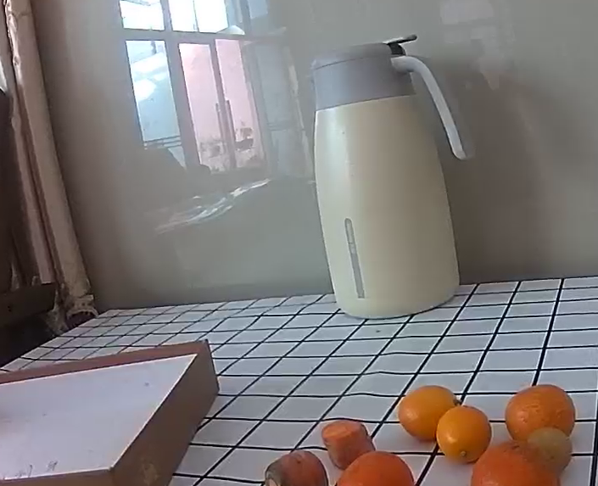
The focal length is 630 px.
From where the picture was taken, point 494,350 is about 48.2 cm away.
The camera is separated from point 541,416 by 31.1 cm.
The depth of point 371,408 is 42.7 cm.
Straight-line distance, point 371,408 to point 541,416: 14.3 cm.
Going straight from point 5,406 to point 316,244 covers 42.0 cm.
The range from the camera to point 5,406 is 54.8 cm.
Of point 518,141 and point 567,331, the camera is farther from point 518,141.
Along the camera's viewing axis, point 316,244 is 79.7 cm out.
